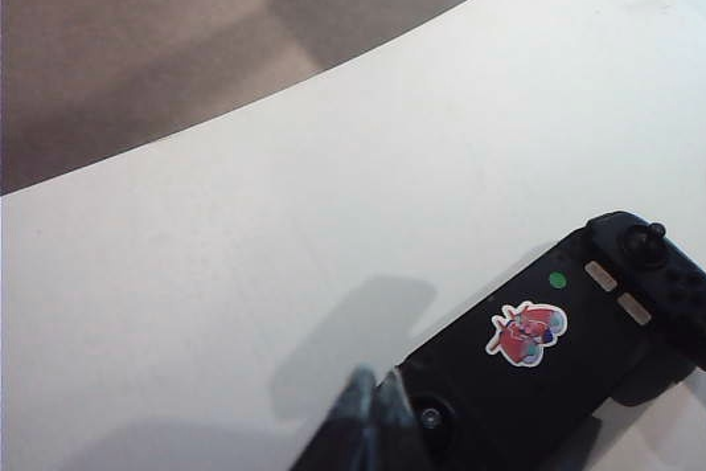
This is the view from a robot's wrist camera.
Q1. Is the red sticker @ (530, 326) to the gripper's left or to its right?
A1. right

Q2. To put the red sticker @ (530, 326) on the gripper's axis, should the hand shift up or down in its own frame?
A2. down

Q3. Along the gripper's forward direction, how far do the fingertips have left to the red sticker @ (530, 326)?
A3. 183 mm

